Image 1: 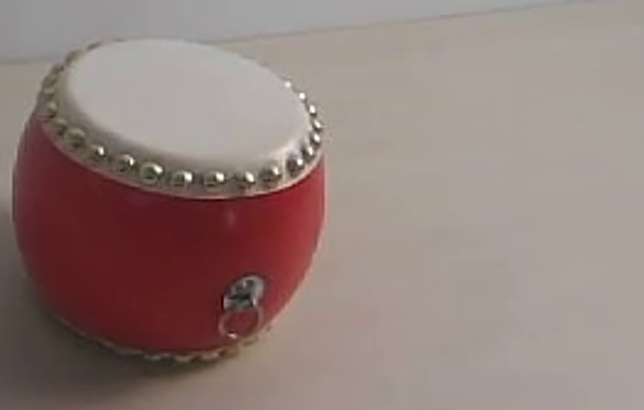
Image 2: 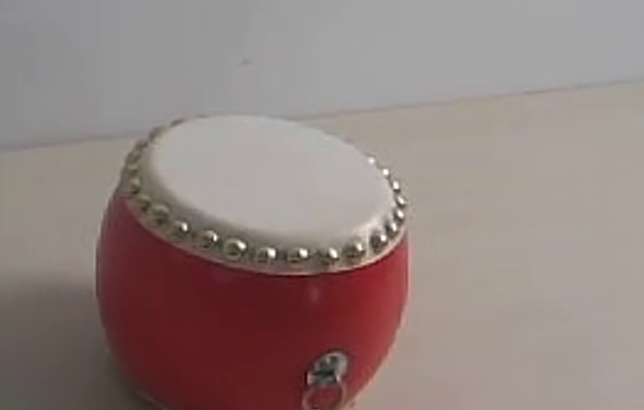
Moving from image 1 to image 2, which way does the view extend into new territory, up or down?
up
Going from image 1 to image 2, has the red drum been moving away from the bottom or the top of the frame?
the top
